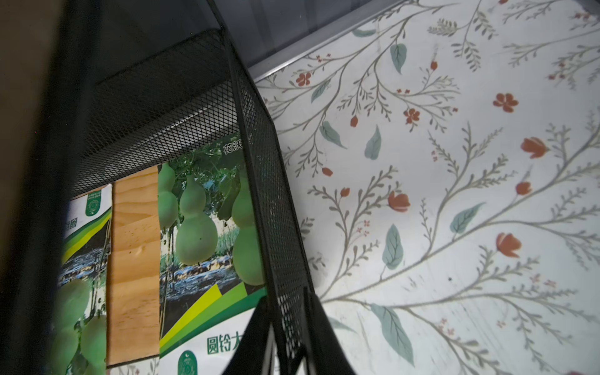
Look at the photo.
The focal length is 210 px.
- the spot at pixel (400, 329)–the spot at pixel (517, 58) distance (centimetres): 23.0
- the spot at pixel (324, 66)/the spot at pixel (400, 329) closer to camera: spot at pixel (400, 329)
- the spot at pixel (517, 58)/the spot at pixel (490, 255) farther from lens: spot at pixel (517, 58)
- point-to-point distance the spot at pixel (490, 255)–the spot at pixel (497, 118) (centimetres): 10.2
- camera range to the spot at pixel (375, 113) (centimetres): 19.3
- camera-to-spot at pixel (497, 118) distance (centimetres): 17.0
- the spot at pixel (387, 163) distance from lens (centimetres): 18.0
